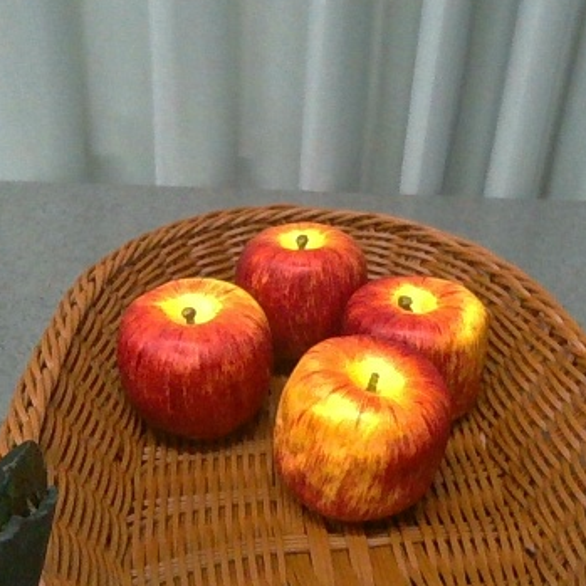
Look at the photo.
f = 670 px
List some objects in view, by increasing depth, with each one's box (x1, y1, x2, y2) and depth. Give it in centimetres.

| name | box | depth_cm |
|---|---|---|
| red apple | [274, 336, 452, 522] | 24.3 |
| red apple | [118, 277, 272, 438] | 27.7 |
| red apple | [343, 277, 489, 420] | 29.7 |
| red apple | [235, 222, 366, 361] | 32.9 |

